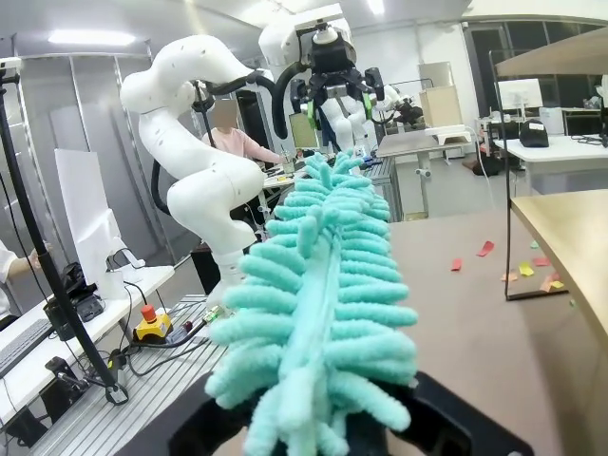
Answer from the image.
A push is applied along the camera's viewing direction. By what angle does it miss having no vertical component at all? Approximately 17 deg.
